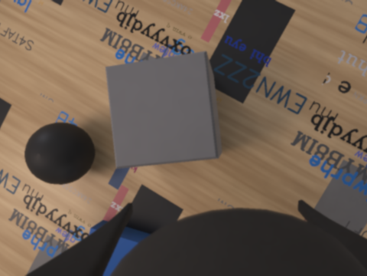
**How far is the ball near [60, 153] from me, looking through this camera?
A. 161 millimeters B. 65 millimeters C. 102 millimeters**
A

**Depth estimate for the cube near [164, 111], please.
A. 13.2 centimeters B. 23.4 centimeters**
A

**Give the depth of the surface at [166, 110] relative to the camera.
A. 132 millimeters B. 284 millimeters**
A

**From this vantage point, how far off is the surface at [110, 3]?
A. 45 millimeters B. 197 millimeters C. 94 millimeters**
B

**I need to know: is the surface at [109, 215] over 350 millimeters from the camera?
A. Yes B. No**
B

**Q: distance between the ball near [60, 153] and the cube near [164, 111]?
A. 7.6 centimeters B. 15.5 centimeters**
A

